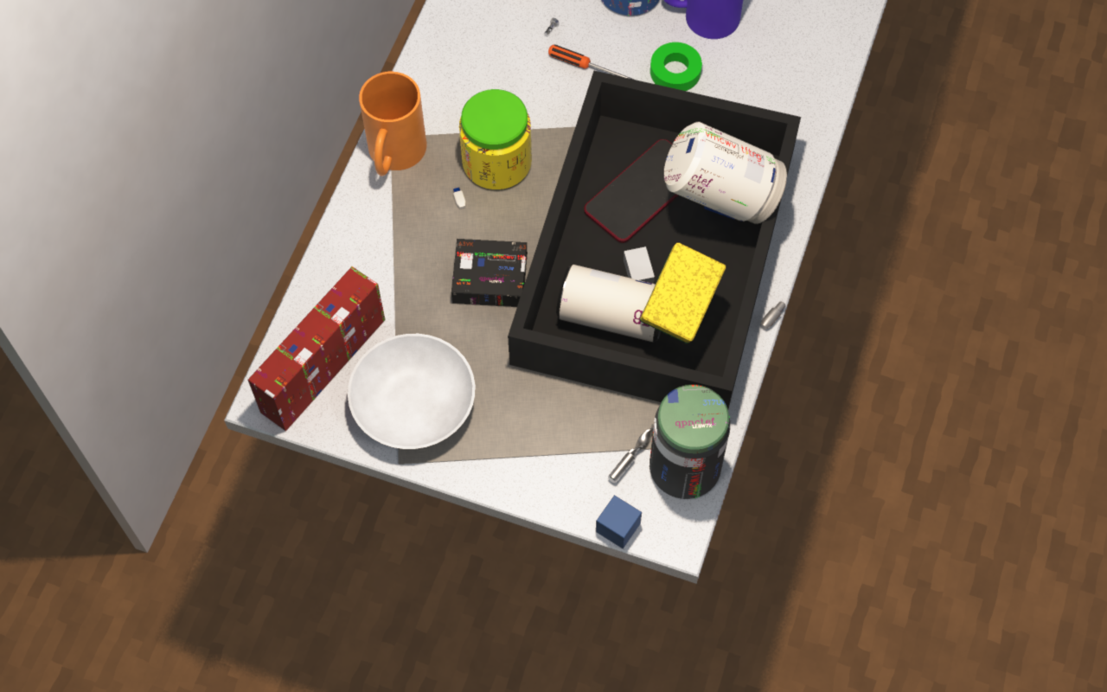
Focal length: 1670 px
Q1. what depth is the phone at pixel 633,195 at
Report lengths in feet.
A1. Maybe 6.7 ft.

Q2. what depth is the block at pixel 638,265 at
Report lengths in feet.
A2. Maybe 6.5 ft.

Q3. what depth is the surface at 732,161 at
Report lengths in feet.
A3. Maybe 6.3 ft.

Q4. what depth is the jar at pixel 689,441 at
Report lengths in feet.
A4. Maybe 5.8 ft.

Q5. what depth is the surface at 822,333 at
Report lengths in feet.
A5. Maybe 8.9 ft.

Q6. what depth is the surface at 825,221 at
Report lengths in feet.
A6. Maybe 9.3 ft.

